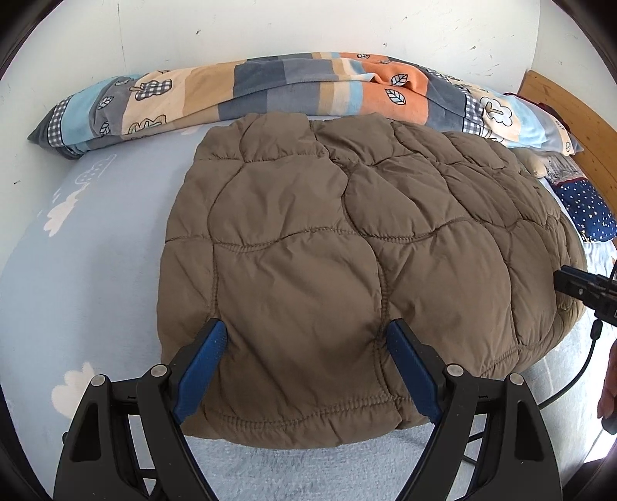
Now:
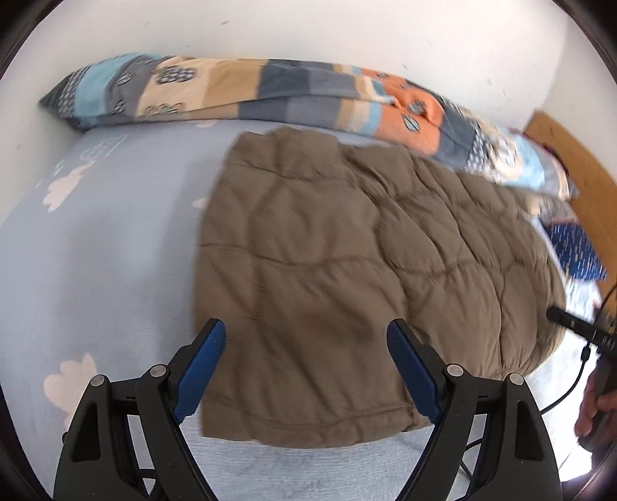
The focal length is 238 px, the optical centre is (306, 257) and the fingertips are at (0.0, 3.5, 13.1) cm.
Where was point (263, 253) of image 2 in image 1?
[219, 239]
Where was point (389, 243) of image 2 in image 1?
[358, 209]
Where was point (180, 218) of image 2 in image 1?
[161, 222]
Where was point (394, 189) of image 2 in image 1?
[370, 156]
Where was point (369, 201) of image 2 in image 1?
[338, 170]
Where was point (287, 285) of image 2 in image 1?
[243, 268]
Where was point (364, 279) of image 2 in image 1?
[326, 251]
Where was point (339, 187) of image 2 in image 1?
[303, 160]
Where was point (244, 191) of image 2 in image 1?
[207, 182]
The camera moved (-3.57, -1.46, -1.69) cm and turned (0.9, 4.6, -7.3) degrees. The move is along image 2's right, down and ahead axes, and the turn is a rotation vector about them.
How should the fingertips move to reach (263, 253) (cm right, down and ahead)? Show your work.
Same point in image 1: (219, 239)
Lens distortion: small
Without the rotation = (219, 239) rotated by (-0.9, -4.6, 7.3) degrees = (200, 230)
Parallax in x = 200 - 263 = -63 px
Pixels from centre = 200 - 306 = -106 px
Depth = (focal length * move right - pixels from centre * move ahead) / parallax = (238 * (-3.57) - (-106) * (-1.69)) / (-63) = (-849.66 - 179.14) / (-63) = -1028.8 / (-63) = 16.3 cm
Right of the camera = (x - centre x) * depth / focal length = (263 - 306) * 16.3 / 238 = -2.9 cm
Down from the camera = (y - centre y) * depth / focal length = (253 - 257) * 16.3 / 238 = -0.3 cm
Offset = (right, down, depth) - fingertips = (-2.9, -0.3, 16.3) - (0.0, 3.5, 13.1) = (-2.9, -3.8, 3.2) cm
Between the fingers? no
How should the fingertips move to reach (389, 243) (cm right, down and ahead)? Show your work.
Same point in image 1: (358, 209)
Lens distortion: small
Without the rotation = (358, 209) rotated by (-0.9, -4.6, 7.3) degrees = (344, 219)
Parallax in x = 344 - 389 = -45 px
Pixels from centre = 344 - 306 = 38 px
Depth = (focal length * move right - pixels from centre * move ahead) / parallax = (238 * (-3.57) - 38 * (-1.69)) / (-45) = (-849.66 - (-64.22)) / (-45) = -785.44 / (-45) = 17.5 cm
Right of the camera ≈ 6.4 cm
Down from the camera ≈ -1.0 cm
Offset = (right, down, depth) - fingertips = (6.4, -1.0, 17.5) - (0.0, 3.5, 13.1) = (6.4, -4.5, 4.4) cm
Between the fingers? no
